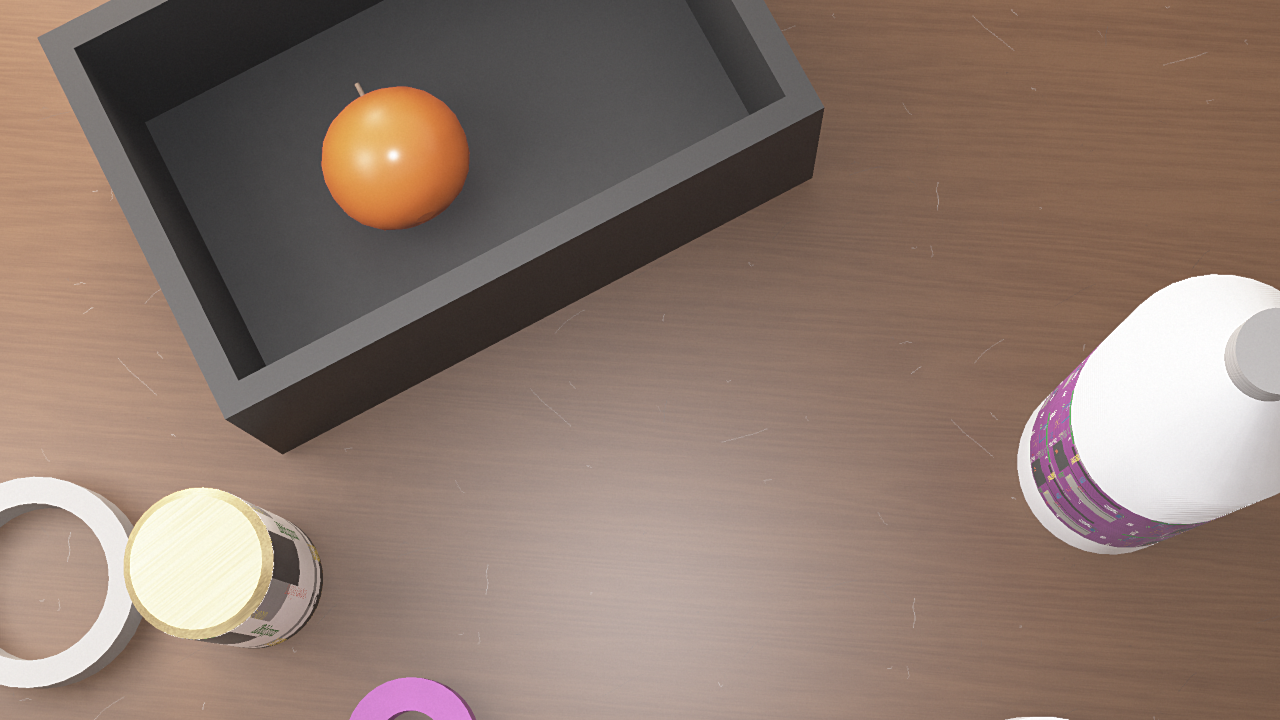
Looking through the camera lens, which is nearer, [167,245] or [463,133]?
[167,245]

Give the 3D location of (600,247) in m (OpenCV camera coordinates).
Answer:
(-0.018, -0.052, 0.943)

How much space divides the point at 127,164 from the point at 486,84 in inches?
7.98

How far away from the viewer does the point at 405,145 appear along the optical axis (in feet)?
3.158

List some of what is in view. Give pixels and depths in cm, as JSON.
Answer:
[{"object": "bottle", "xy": [1162, 420], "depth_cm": 74.4}]

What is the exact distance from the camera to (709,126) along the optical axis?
103.1 cm

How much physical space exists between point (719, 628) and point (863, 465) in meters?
0.107

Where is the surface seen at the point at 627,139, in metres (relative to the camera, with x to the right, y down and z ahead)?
(-0.006, -0.112, 1.031)

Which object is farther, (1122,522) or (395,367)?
(395,367)

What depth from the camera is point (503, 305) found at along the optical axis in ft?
3.130

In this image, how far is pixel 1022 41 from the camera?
1.036 meters

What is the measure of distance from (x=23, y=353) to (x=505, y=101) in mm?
275

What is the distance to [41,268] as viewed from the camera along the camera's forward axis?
3.394 ft

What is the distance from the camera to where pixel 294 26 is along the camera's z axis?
102.5 centimetres

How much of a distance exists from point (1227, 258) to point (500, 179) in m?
0.366

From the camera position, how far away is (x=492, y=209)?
1028 millimetres

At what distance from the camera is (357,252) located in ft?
3.367

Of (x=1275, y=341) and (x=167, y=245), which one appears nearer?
(x=1275, y=341)
